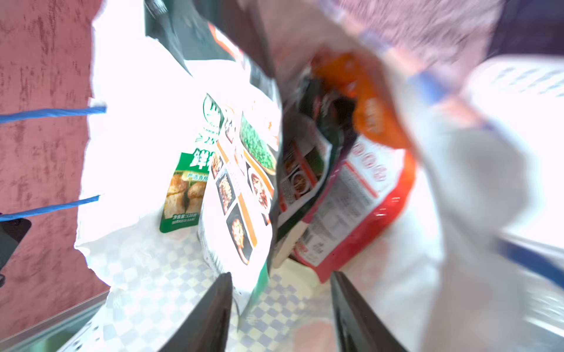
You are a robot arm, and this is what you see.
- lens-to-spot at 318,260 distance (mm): 258
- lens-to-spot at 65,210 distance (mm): 522
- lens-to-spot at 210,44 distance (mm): 130
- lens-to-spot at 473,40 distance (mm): 237
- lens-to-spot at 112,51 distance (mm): 135
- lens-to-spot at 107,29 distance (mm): 126
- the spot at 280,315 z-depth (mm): 246
